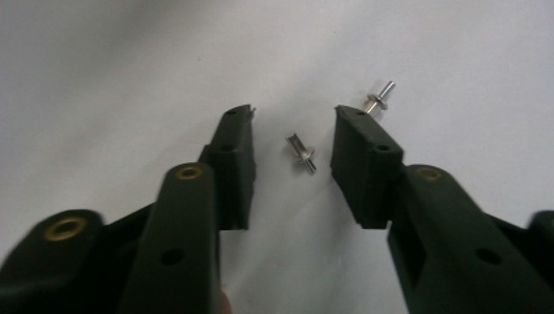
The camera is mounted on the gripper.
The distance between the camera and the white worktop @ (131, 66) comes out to eleven centimetres.
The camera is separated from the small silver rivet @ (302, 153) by eleven centimetres.
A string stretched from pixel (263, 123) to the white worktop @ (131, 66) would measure six centimetres.
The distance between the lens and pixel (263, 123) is eleven centimetres.
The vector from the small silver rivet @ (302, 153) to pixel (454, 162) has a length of six centimetres.
